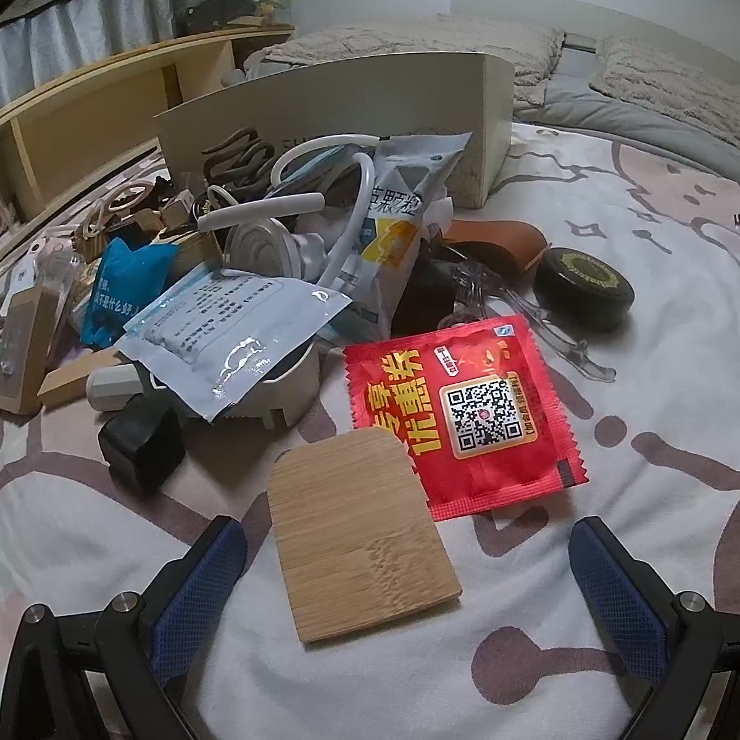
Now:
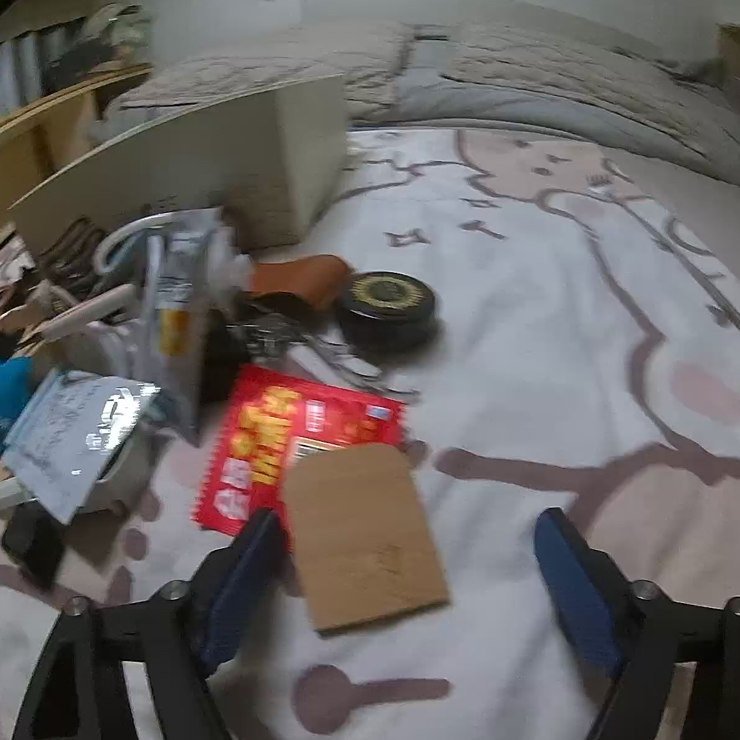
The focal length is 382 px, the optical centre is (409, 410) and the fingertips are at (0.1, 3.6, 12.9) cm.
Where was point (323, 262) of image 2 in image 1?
[523, 228]
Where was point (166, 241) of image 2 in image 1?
[374, 160]
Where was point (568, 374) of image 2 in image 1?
[735, 390]
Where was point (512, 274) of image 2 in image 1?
[682, 288]
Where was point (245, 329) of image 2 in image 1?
[450, 267]
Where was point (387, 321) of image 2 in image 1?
[593, 296]
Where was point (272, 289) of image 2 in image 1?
[475, 238]
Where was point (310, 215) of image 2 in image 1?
[488, 187]
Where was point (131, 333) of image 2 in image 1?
[309, 244]
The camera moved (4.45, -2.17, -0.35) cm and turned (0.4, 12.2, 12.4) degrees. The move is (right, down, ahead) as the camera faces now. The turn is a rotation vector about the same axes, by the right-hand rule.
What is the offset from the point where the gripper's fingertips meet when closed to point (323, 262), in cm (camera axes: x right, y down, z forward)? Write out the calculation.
Same point in image 1: (523, 228)
Lens distortion: too large to triangulate
Estimated depth ≈ 18.9 cm
Right of the camera ≈ -4.6 cm
Down from the camera ≈ -7.9 cm
Offset = (right, down, depth) - fingertips = (-4.6, -7.9, 18.9) - (0.1, 3.6, 12.9) = (-4.7, -11.5, 6.0) cm
If I closed now, would that point be between the fingertips? no
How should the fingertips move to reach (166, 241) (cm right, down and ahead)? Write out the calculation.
Same point in image 1: (374, 160)
Lens distortion: significant, but it mostly cancels in the depth
Corrected for the turn = (374, 160) rotated by (-0.4, -12.2, -12.4) degrees = (233, 172)
Parallax in y = 172 - 241 = -69 px
Pixels from centre = 172 - 410 = -238 px
Depth = (focal length · move down - pixels from centre · move ahead) / parallax = (382 · (-2.17) - (-238) · (-0.35)) / (-69) = (-828.94 - 83.3) / (-69) = -912.24 / (-69) = 13.2 cm
Right of the camera ≈ -10.8 cm
Down from the camera ≈ -7.5 cm
Offset = (right, down, depth) - fingertips = (-10.8, -7.5, 13.2) - (0.1, 3.6, 12.9) = (-10.9, -11.1, 0.3) cm
If I closed now, would that point be between the fingertips? no
